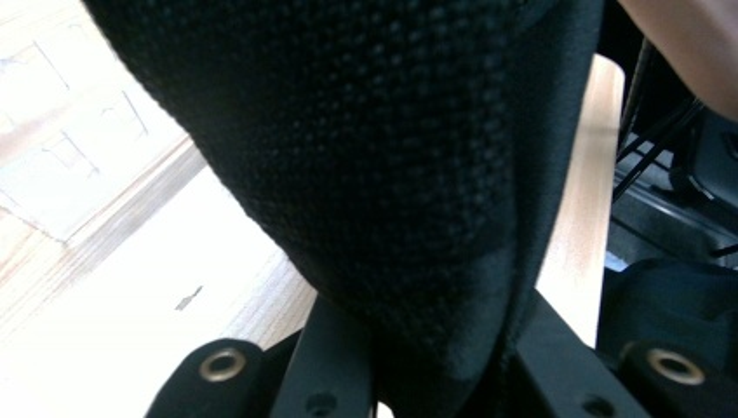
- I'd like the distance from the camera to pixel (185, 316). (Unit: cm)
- 22.1cm
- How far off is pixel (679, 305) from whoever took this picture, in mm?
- 291mm
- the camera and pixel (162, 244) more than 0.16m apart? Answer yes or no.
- yes
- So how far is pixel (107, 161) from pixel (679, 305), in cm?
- 42.0cm
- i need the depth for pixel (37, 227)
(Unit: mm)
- 228mm
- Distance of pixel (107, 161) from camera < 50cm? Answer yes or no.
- yes
